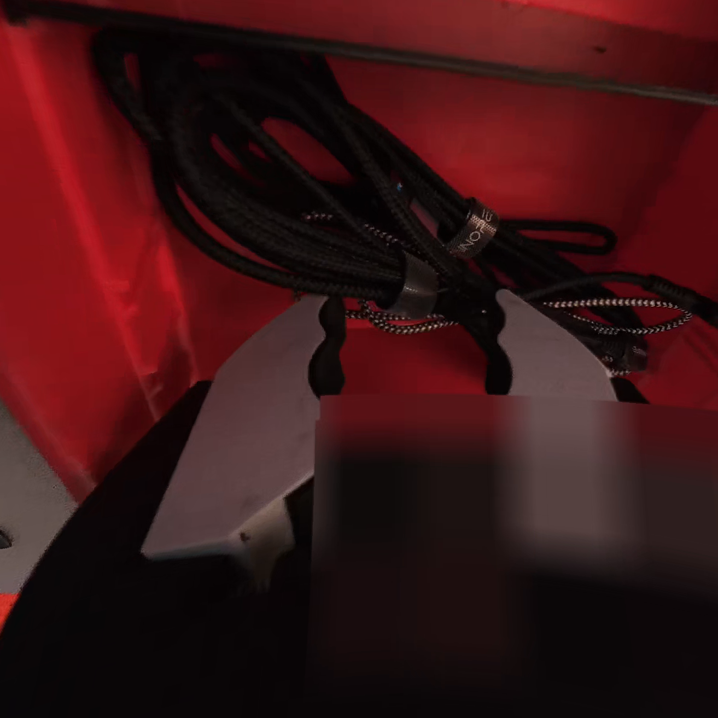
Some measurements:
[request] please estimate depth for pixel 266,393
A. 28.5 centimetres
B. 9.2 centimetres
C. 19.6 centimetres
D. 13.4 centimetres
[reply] B. 9.2 centimetres
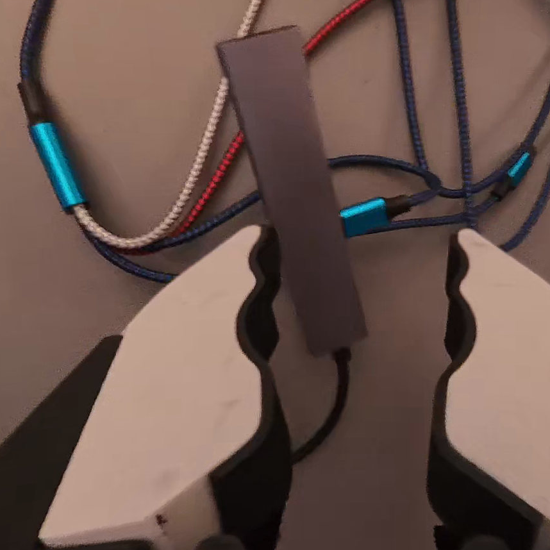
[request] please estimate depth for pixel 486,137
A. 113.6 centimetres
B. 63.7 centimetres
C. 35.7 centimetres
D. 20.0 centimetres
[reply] D. 20.0 centimetres
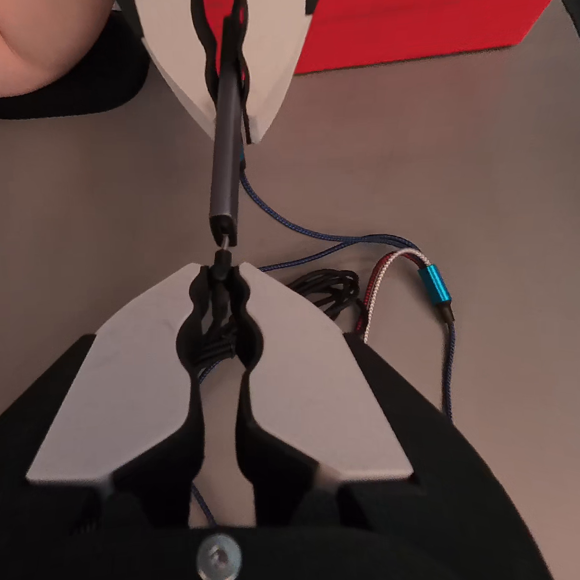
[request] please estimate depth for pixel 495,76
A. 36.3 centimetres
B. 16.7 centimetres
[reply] A. 36.3 centimetres
